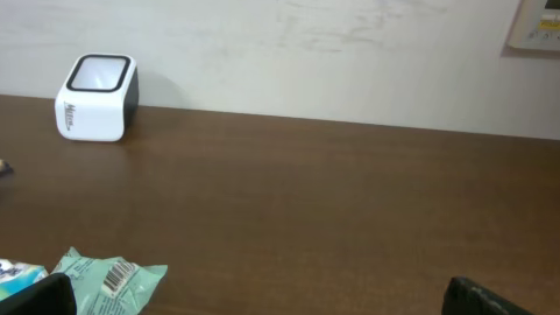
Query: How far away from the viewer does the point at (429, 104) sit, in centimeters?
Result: 62.8 cm
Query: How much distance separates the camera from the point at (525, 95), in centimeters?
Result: 61.8 cm
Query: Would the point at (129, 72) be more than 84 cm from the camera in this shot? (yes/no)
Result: no
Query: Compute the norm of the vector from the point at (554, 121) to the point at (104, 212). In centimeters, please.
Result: 69.2 cm
